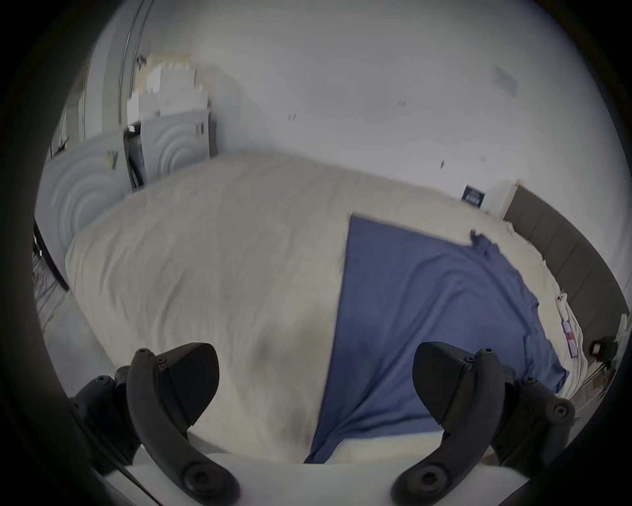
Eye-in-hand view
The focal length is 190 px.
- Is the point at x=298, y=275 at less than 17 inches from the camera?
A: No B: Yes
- B
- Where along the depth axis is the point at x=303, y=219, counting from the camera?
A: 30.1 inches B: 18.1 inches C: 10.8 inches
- B
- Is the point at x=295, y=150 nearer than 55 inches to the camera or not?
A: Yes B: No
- A
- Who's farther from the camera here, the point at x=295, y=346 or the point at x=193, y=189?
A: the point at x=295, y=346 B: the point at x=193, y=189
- B
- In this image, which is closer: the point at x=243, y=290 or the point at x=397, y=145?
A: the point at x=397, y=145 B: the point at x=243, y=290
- B
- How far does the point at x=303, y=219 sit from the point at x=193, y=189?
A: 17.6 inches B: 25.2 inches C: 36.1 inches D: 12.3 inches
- A
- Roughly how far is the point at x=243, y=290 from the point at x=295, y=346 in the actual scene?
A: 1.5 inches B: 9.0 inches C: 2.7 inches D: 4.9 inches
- D
